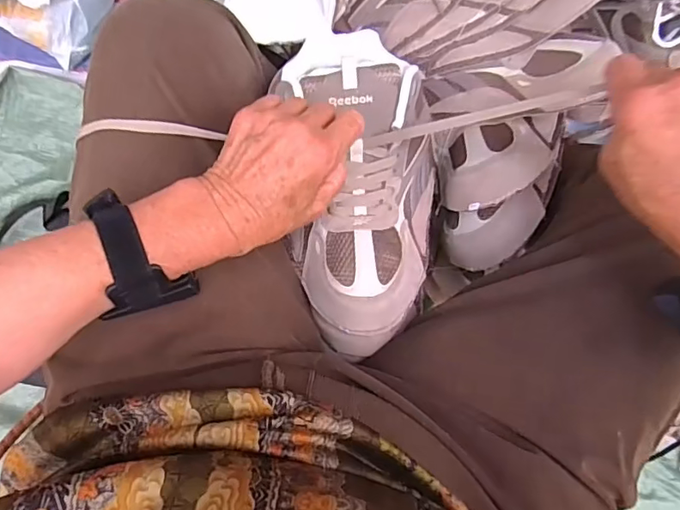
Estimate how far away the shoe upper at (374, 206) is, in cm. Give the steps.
Endpoints: (329, 34), (370, 356)
Real size ≈ 27.4 cm
Size in pixels = √((370 − 329)² + (356 − 34)²) = 325 px
Focal length ≈ 520 px
Depth = focal length × real size ÷ size in pixels = 520 × 27.4 ÷ 325 = 43.8 cm
